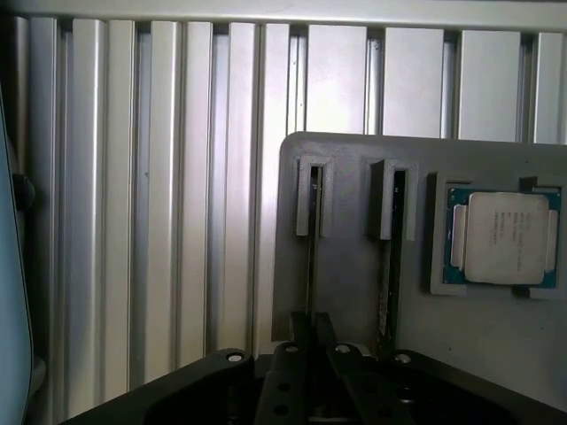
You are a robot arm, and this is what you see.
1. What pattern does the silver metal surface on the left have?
Parallel ridges and grooves
2. Give me the range from the camera to the ram seen at <313, 257>. [centimetres]
17.1
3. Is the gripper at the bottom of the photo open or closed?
Closed or nearly closed
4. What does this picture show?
A black gripper reaches over a grey holder with narrow slots and a square silver processor chip, set on a ridged silver metal surface.
